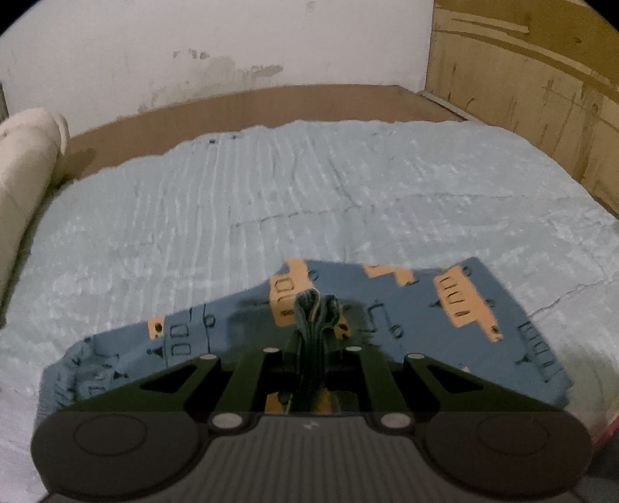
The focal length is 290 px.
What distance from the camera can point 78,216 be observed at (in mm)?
372

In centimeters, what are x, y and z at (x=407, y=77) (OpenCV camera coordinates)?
(48.5, -97.6, 117.2)

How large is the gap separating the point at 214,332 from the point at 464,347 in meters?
0.209

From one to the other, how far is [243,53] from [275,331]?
1.273 metres

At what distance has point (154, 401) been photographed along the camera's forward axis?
0.064 m

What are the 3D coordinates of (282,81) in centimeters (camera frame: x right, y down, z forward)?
(-13.6, -85.8, 111.3)

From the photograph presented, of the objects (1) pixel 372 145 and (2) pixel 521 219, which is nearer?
(2) pixel 521 219

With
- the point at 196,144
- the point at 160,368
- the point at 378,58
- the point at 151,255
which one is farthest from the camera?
the point at 378,58

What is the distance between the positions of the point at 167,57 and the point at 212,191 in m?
1.073

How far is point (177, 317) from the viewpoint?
0.750 feet

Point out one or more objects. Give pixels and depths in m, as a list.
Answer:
- pants (456, 309): 0.238 m
- quilt (309, 201): 0.369 m
- wall (232, 50): 0.952 m

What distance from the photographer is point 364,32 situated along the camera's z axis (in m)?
0.978

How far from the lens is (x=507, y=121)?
0.777 m

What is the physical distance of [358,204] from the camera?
1.187 feet

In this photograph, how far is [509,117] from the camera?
757 millimetres

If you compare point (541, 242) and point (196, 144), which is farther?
point (196, 144)

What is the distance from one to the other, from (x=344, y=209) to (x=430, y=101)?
0.935m

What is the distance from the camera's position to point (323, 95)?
0.974 metres
